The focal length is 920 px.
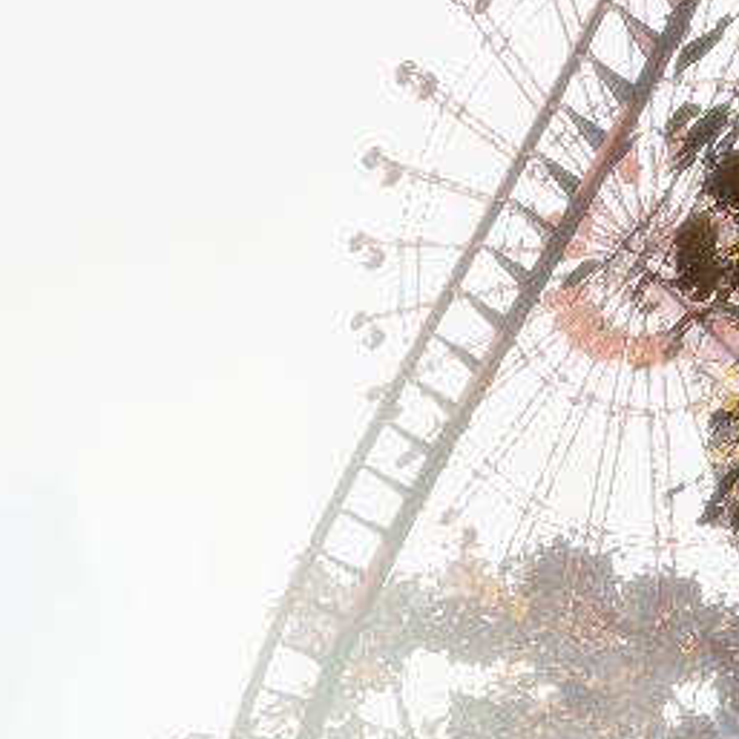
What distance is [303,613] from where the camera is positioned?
7457 cm

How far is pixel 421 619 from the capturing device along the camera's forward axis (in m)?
72.3

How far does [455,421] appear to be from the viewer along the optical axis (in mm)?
18350

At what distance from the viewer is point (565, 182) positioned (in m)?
19.3

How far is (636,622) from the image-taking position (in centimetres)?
8059

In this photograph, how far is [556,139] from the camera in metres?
61.4

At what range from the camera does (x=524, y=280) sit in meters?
19.1

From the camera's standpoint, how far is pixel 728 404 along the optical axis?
6.89 m

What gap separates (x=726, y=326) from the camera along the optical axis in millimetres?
57867
